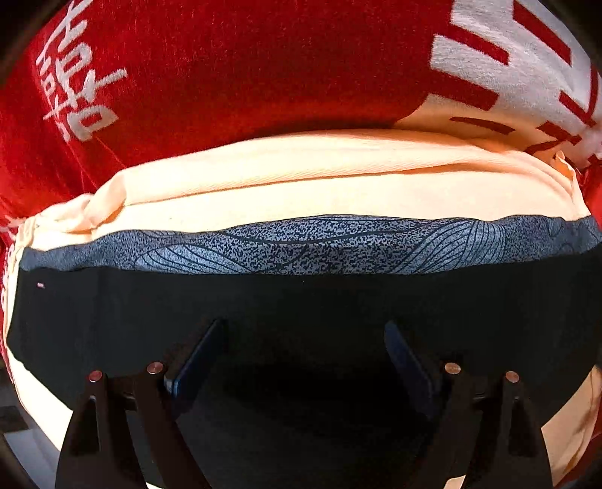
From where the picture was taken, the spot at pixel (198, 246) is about 13.8 cm away.
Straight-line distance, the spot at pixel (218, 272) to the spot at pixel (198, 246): 2.1 cm.
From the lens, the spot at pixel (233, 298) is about 13.5 cm away.
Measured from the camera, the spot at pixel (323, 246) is 13.0 cm away.
